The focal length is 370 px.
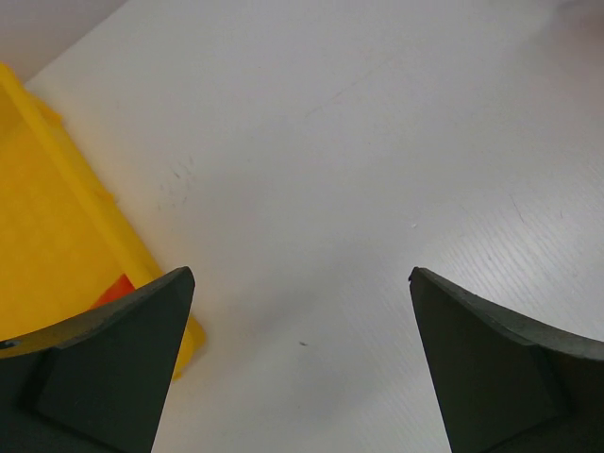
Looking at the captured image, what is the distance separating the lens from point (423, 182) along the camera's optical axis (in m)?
0.30

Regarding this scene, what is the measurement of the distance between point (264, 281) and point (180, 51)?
0.862 feet

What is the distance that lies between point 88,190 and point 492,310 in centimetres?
33.9

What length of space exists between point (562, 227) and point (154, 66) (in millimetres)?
414

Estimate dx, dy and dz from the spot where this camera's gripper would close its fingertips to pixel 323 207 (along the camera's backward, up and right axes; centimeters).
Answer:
(-17.4, 3.9, 1.8)

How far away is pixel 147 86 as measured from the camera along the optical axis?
394 mm

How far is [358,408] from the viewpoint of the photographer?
29.1cm

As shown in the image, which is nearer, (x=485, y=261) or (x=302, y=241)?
(x=485, y=261)

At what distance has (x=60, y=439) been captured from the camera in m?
0.07

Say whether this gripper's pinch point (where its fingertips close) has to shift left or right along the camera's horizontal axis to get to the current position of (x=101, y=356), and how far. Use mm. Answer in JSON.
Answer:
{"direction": "left", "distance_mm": 45}

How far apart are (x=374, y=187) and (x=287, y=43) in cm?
17.0

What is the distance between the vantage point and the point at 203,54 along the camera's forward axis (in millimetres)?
383

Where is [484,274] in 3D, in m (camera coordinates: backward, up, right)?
(-0.283, -0.032, 0.138)

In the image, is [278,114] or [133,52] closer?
[278,114]

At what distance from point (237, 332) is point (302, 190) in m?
0.14

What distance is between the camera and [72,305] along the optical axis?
372 millimetres

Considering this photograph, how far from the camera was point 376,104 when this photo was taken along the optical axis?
1.070 ft

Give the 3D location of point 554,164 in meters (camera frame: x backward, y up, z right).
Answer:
(-0.282, 0.052, 0.193)

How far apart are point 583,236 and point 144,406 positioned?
304mm

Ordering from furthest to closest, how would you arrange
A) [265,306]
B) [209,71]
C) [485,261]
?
[209,71] → [265,306] → [485,261]

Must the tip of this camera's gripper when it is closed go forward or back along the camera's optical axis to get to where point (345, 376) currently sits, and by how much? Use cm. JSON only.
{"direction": "forward", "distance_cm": 14.8}

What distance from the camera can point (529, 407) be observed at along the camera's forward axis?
0.07m

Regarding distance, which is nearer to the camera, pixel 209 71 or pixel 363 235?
pixel 363 235

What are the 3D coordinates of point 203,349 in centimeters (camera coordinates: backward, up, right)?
(-33.2, -10.5, -9.1)

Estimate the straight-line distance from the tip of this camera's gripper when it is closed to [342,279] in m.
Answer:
0.17

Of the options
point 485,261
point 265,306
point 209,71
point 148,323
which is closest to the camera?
point 148,323

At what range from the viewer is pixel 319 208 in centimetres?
32.5
